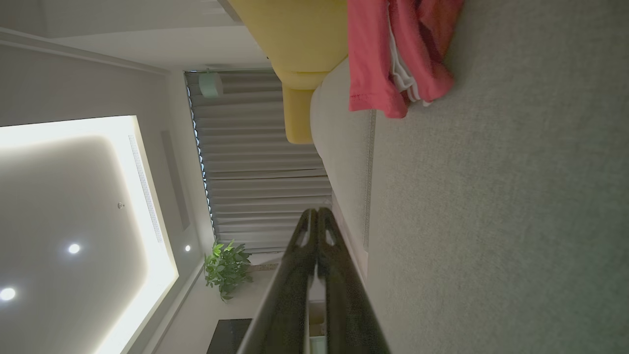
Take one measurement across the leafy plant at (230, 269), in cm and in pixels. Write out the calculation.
True size ≈ 58.1 cm
Edge pixels: (205, 274), (247, 267)
Size in the image = sqrt((247 - 205)^2 + (274 - 267)^2) = 43 px
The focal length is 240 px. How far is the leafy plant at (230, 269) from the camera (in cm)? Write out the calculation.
Distance = focal length * true size / size in the image = 240 * 58.1 / 43 = 324.3 cm
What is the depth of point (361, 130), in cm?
56.0
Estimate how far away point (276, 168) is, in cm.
379.3
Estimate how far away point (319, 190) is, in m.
3.94
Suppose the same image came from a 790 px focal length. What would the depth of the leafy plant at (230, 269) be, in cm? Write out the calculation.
Distance = focal length * true size / size in the image = 790 * 58.1 / 43 = 1067.4 cm
